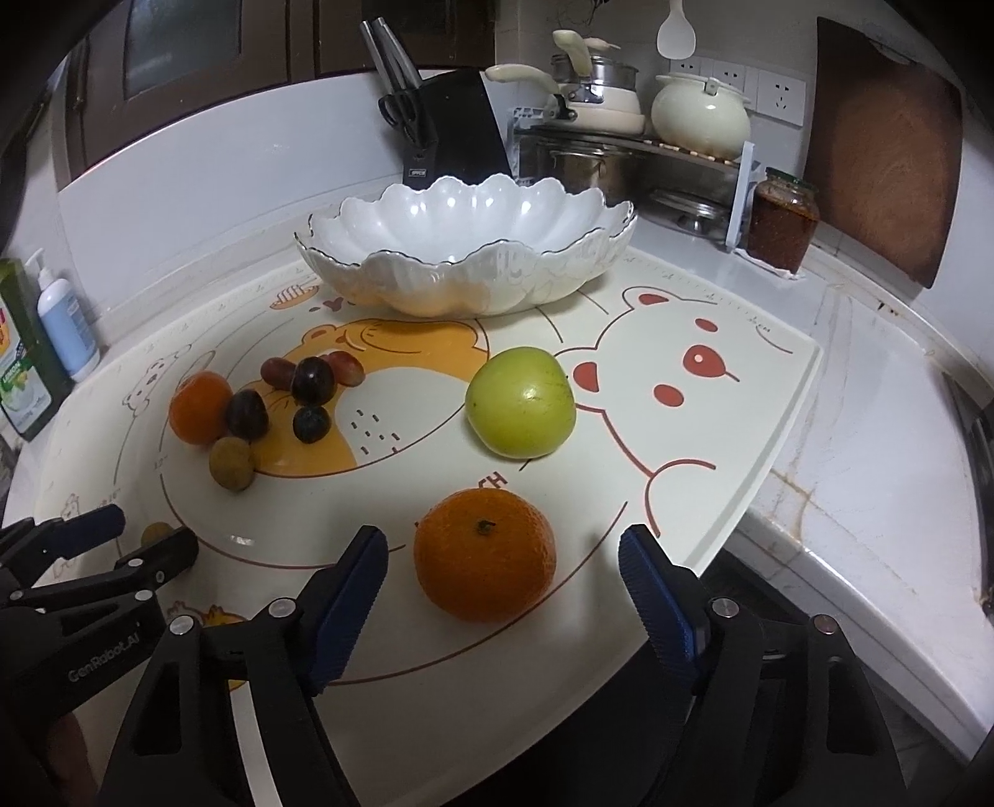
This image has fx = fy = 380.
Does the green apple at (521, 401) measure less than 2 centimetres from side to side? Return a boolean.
false
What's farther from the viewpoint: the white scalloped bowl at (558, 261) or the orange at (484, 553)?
white scalloped bowl
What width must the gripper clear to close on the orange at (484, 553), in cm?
4.6
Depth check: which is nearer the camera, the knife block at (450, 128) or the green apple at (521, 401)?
green apple
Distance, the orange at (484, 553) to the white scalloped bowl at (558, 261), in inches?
6.8
